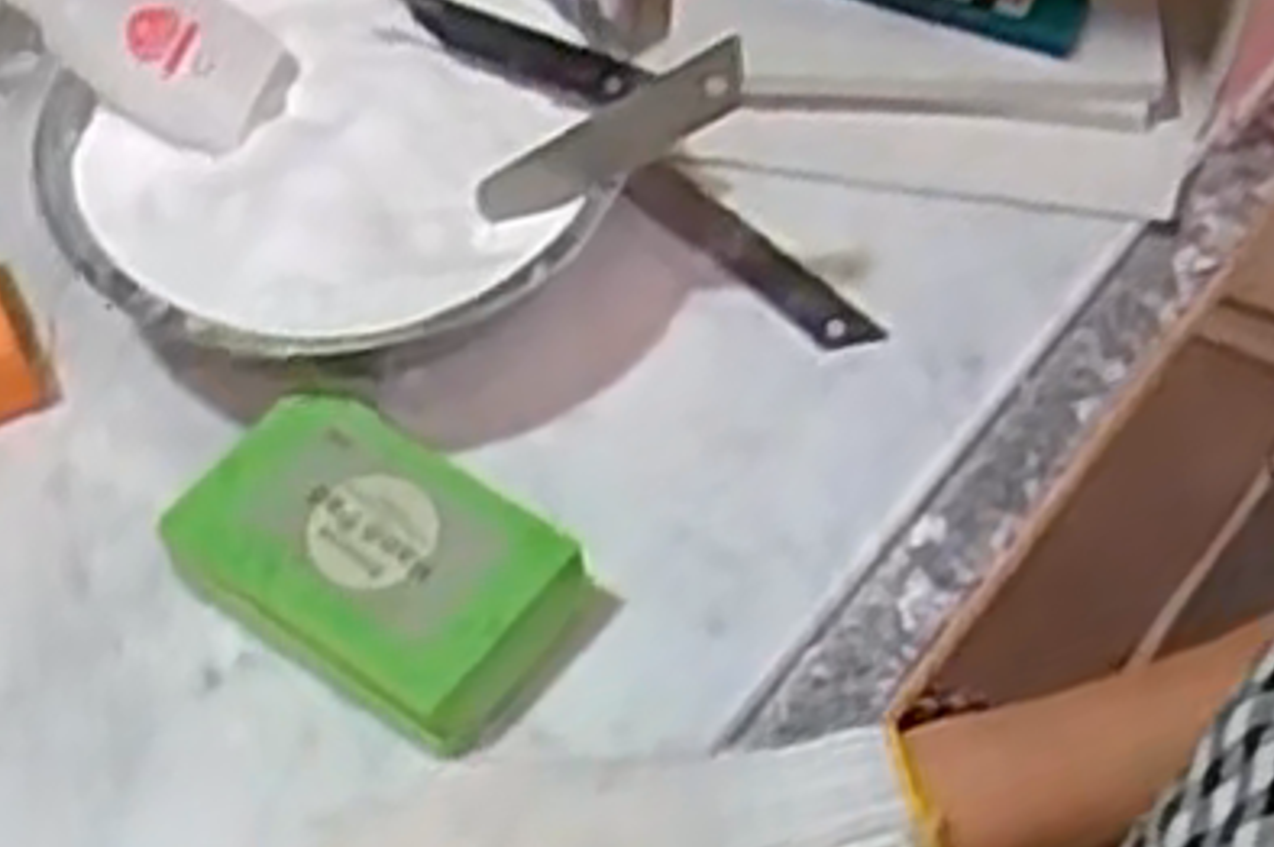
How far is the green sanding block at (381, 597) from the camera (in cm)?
57.5
